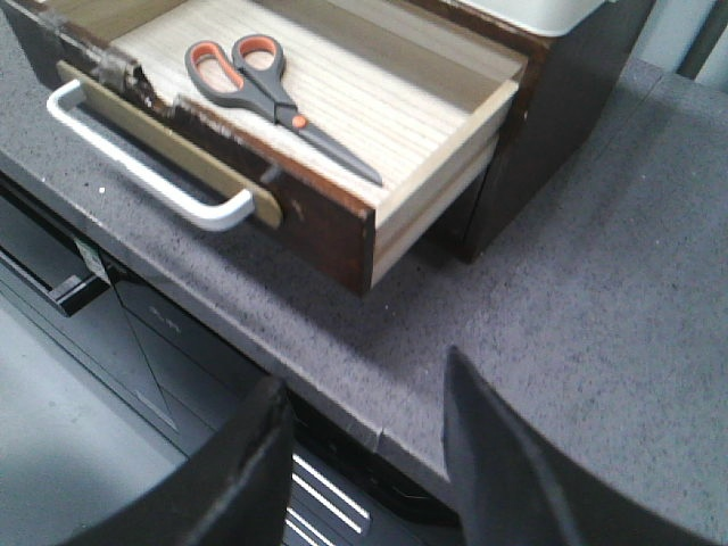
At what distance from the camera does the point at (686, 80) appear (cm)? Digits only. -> 70.2
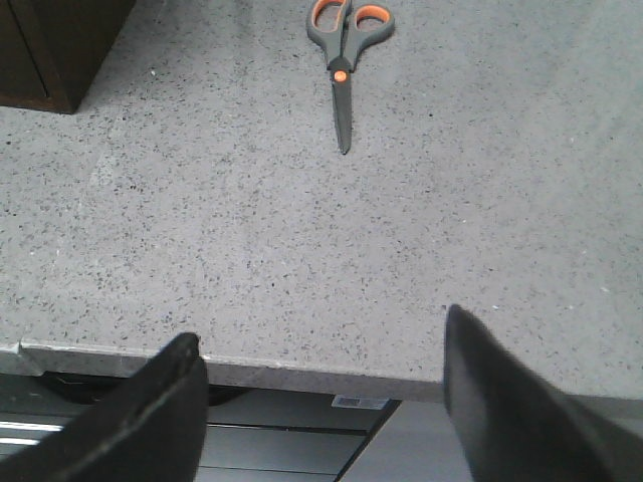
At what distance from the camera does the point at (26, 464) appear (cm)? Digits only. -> 6.6
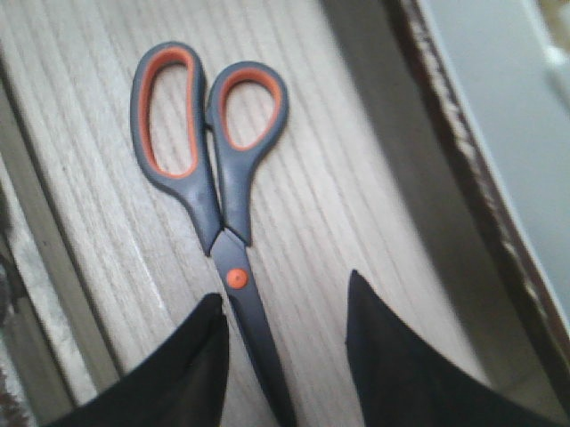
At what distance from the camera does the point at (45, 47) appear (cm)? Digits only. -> 21.1
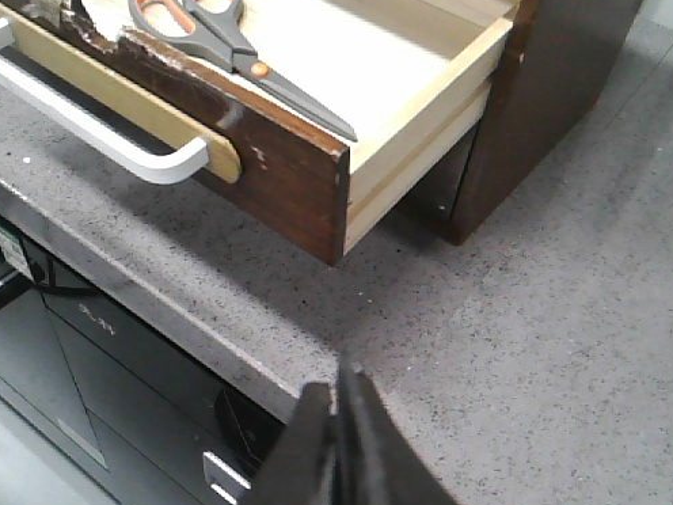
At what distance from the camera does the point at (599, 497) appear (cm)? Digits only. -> 38.0
